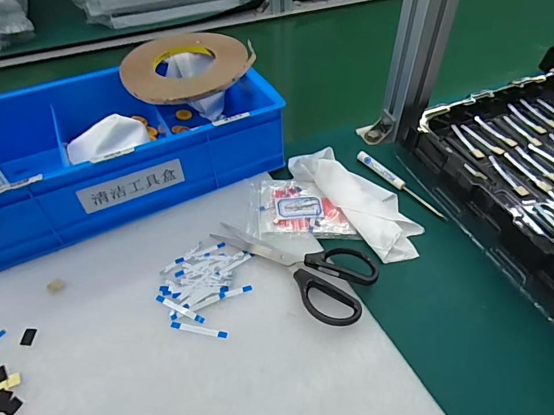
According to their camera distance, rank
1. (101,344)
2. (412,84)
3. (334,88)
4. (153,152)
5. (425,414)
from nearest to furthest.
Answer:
1. (425,414)
2. (101,344)
3. (153,152)
4. (412,84)
5. (334,88)

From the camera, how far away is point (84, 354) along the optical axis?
0.337 m

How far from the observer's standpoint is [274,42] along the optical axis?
84.9 cm

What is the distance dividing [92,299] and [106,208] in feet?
0.299

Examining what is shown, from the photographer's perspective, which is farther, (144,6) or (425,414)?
(144,6)

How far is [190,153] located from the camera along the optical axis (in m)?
0.409

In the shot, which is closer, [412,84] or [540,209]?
[540,209]

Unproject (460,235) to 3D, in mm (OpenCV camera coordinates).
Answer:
(192, 29, 410)

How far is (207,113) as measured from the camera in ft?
1.830

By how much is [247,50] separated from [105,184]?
245 millimetres

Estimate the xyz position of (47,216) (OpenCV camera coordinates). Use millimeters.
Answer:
(-214, 8, 380)

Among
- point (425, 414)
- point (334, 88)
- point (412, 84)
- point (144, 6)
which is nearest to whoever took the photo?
point (425, 414)

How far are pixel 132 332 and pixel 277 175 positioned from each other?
225mm

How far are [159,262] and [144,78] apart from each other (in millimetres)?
231

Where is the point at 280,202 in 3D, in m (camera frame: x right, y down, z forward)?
(0.004, -0.005, 0.430)

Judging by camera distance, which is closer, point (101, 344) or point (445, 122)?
point (101, 344)

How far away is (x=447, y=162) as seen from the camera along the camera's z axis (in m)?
0.420

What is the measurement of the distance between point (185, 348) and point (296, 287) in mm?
107

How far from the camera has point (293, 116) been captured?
933 millimetres

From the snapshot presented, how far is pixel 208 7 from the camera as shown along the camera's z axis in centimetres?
80.6

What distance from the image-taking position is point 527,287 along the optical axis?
0.362m

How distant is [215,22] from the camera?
2.681ft

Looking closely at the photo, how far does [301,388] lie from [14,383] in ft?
0.741
